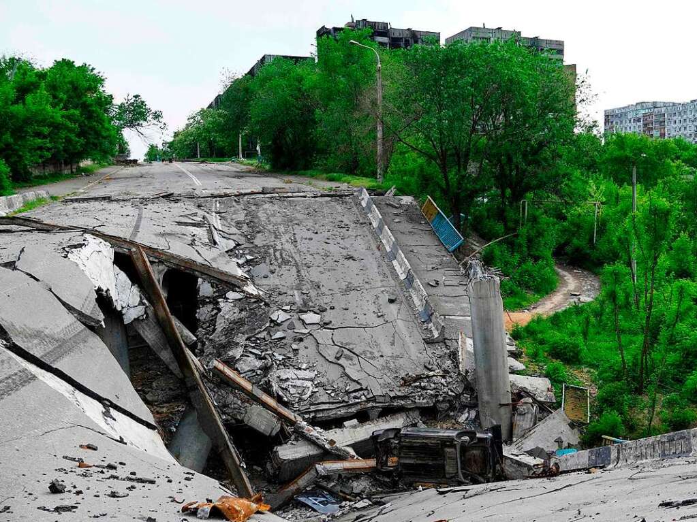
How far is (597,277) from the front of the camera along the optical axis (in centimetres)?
2136

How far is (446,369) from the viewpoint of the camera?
36.8 feet

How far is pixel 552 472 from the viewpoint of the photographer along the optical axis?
7.70 metres

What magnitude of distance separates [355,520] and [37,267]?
5589 mm

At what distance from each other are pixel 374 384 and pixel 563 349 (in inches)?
191

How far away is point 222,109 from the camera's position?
42.9 metres

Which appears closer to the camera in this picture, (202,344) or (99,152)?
(202,344)

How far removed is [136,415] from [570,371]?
8.86 metres

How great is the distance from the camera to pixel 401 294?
13.5 m

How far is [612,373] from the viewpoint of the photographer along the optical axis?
1182 cm

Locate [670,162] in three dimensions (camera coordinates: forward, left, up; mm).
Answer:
(31016, -16107, 4948)

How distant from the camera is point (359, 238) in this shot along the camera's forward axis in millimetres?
16047

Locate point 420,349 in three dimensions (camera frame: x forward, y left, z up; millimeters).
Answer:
(11781, -1361, -1685)

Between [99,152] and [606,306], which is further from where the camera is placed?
[99,152]

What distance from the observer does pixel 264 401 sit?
387 inches

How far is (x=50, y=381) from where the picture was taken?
20.5 ft

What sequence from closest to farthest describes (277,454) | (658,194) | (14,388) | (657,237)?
1. (14,388)
2. (277,454)
3. (657,237)
4. (658,194)

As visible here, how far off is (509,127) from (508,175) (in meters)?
1.72

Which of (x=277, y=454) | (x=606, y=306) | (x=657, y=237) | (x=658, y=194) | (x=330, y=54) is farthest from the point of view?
(x=330, y=54)

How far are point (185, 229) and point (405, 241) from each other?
18.5ft

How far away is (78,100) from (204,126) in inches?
1878

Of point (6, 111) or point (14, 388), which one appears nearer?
point (14, 388)

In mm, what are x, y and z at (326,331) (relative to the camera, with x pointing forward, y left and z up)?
(11961, 434, -1369)
